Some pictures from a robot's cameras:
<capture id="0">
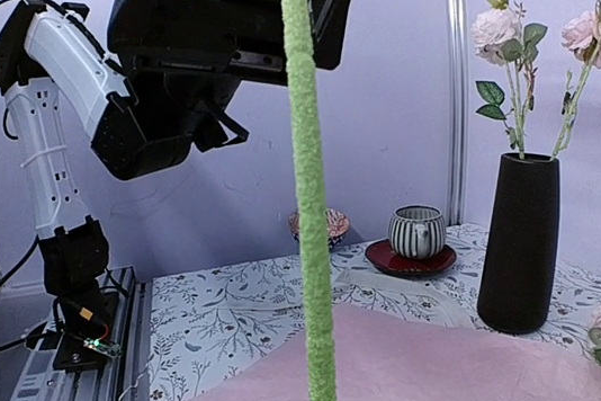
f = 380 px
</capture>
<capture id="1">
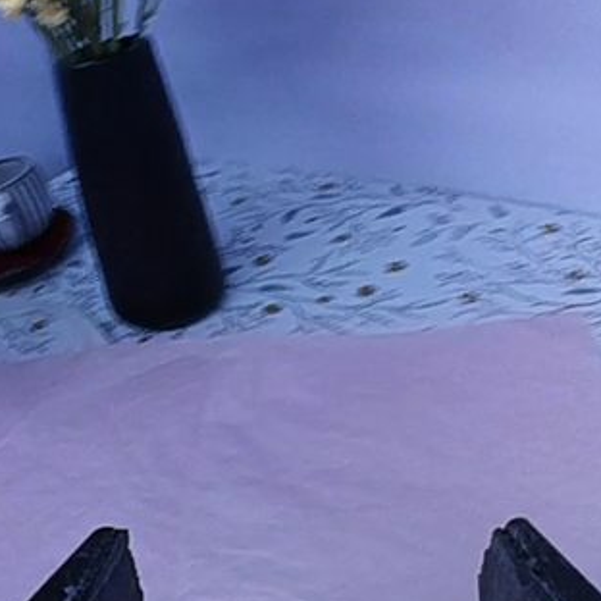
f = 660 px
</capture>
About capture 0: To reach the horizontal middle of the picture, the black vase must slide left.
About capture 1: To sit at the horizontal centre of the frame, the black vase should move right.
